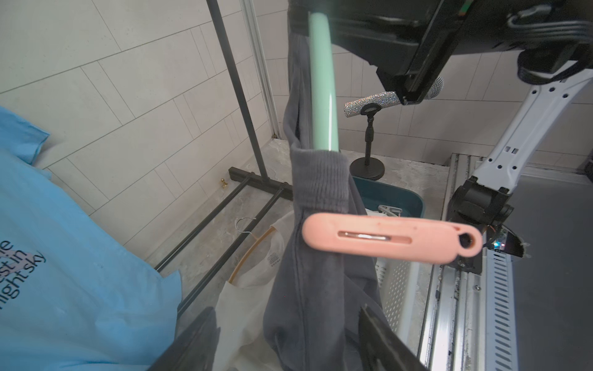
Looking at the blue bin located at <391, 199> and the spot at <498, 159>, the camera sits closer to the spot at <498, 159>.
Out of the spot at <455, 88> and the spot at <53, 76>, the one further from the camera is the spot at <455, 88>.
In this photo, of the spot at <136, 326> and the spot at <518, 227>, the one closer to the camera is the spot at <136, 326>.
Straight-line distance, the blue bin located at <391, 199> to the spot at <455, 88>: 345 millimetres.
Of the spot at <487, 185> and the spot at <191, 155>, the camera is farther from the spot at <191, 155>.
